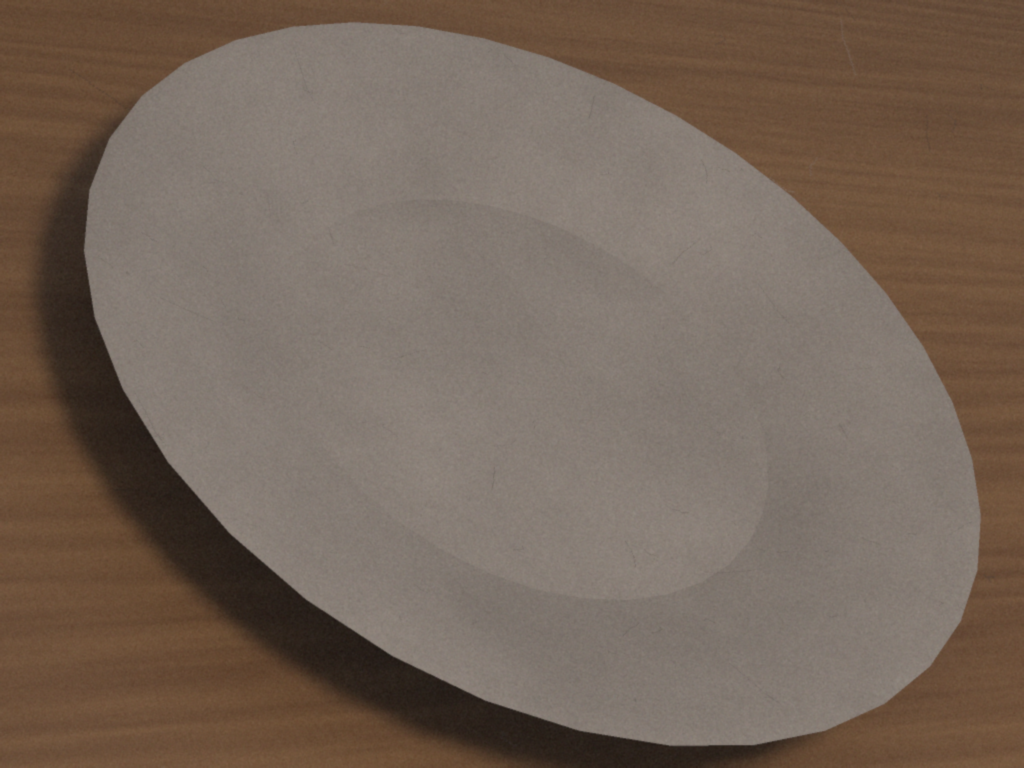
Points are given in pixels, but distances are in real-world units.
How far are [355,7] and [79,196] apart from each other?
0.11 metres

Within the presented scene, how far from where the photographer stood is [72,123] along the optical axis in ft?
1.26

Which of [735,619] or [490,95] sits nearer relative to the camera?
[735,619]

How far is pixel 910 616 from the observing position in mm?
356

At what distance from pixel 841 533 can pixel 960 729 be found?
43 mm

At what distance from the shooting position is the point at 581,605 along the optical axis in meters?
0.34

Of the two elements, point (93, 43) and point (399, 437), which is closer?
point (399, 437)

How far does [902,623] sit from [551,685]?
0.259ft

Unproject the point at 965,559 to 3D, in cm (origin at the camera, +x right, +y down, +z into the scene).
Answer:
(8.7, 3.4, 37.2)

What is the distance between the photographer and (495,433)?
36.4 cm

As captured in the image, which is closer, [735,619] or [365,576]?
[365,576]

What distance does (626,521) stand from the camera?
362 millimetres

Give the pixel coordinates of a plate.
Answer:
(532, 384)

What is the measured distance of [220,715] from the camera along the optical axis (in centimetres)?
30.1

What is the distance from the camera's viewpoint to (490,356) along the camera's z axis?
1.244 feet

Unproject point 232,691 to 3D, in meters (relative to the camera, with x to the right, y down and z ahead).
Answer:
(-0.044, 0.049, 0.305)

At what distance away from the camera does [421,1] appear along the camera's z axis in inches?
18.31

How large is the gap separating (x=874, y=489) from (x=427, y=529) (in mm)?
98
